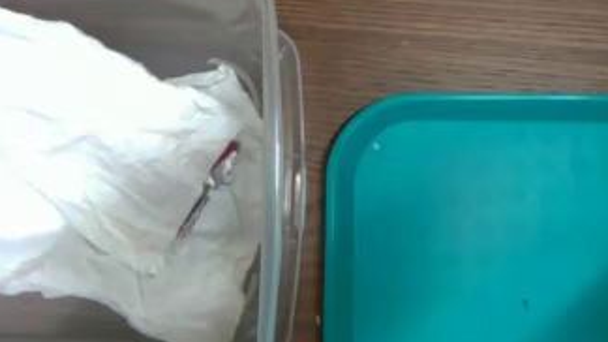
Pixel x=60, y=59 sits 30.3 cm from the camera.
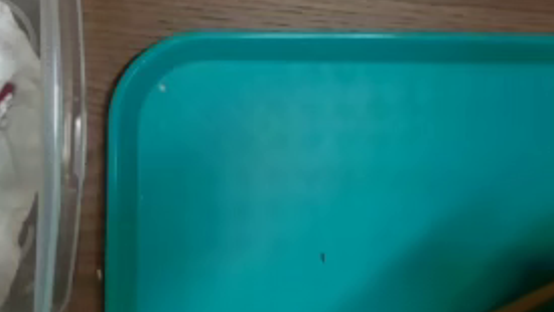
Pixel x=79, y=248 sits 33.4 cm from the camera.
